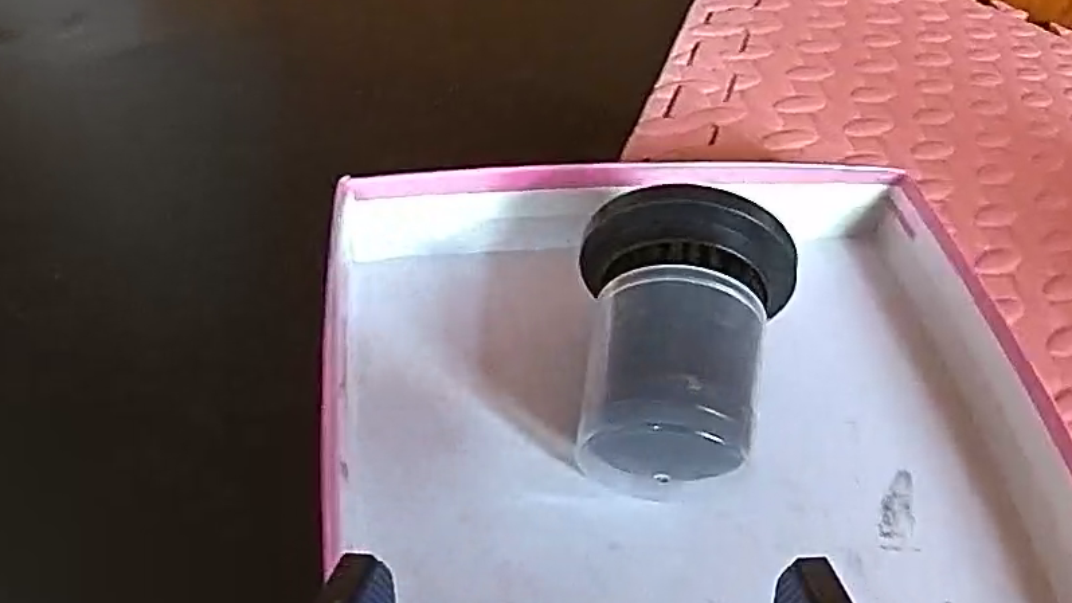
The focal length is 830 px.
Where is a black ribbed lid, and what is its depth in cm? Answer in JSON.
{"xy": [688, 224], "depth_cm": 20.2}
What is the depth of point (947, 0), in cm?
45.6
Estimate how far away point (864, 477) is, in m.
0.221
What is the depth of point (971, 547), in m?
0.209
